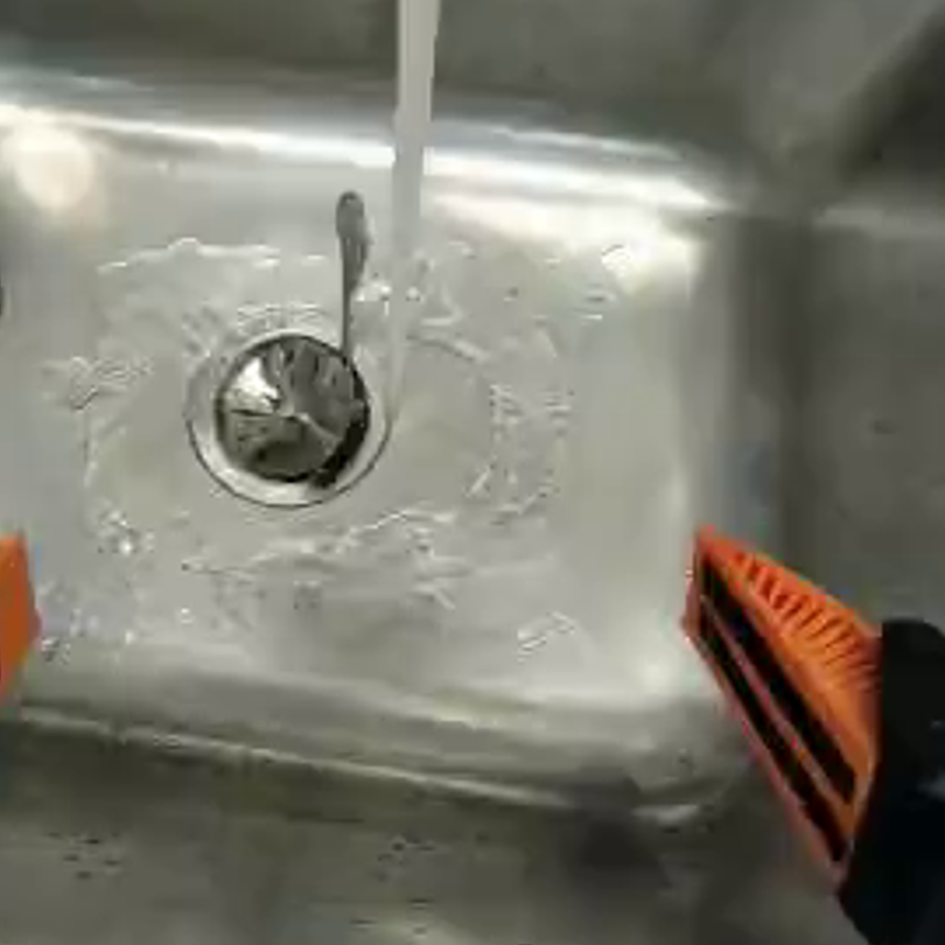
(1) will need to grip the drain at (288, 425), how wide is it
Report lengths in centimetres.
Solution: Around 10.2 centimetres, I'd say.
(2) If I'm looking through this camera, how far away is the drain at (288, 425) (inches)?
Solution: About 18.5 inches.
